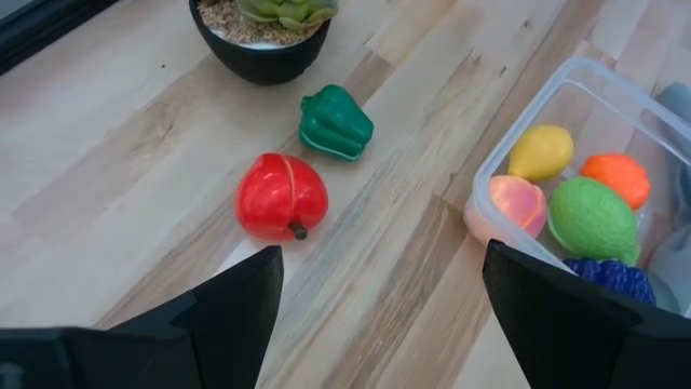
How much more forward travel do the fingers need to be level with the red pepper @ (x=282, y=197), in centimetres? 10.3 centimetres
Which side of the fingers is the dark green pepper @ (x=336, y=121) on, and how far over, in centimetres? left by 2.0 centimetres
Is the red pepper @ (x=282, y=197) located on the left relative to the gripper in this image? yes
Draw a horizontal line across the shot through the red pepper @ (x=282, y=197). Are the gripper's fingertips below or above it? below
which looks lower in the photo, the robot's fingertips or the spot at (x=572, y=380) the spot at (x=572, y=380)
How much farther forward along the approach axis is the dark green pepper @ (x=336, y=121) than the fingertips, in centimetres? 15.6 centimetres
